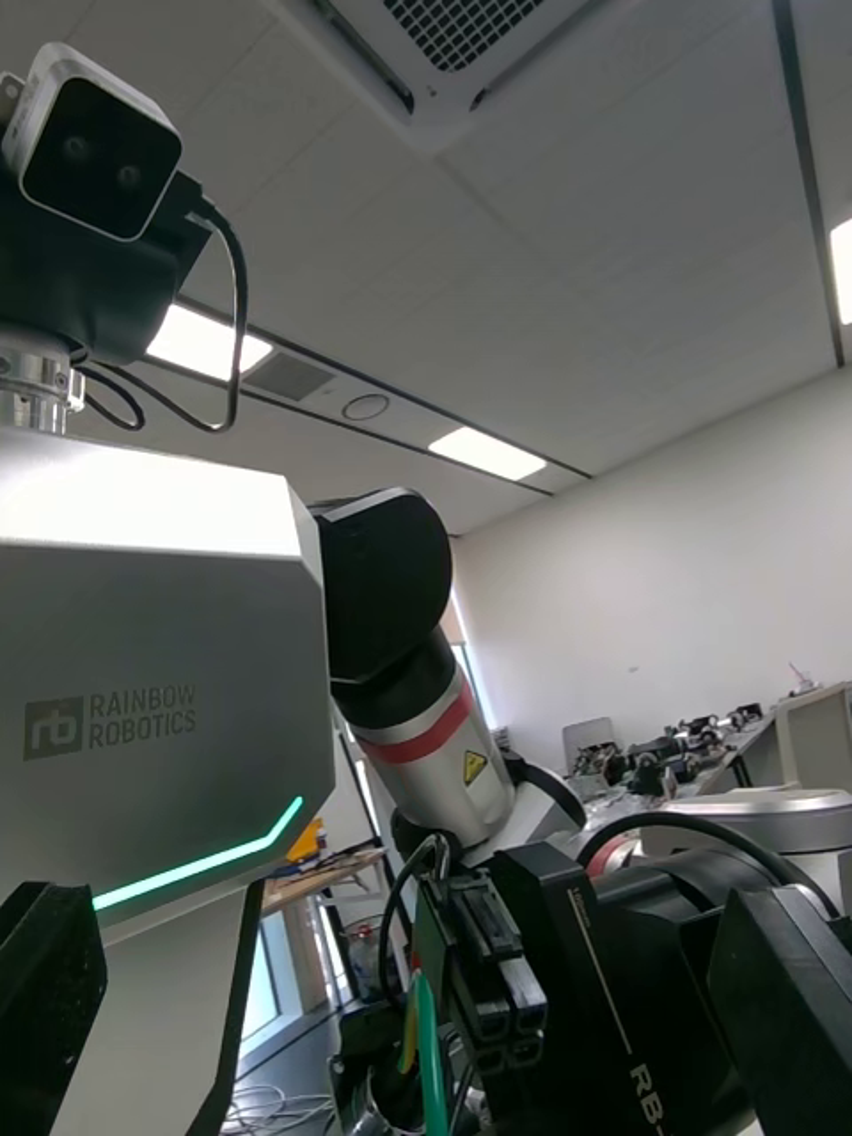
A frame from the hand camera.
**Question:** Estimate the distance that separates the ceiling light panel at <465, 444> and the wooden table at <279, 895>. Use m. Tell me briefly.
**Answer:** About 2.540 m apart.

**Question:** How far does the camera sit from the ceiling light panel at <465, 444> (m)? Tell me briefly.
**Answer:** Depth: 4.058 m.

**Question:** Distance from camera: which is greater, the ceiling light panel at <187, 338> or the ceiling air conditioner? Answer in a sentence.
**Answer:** That would be the ceiling light panel.

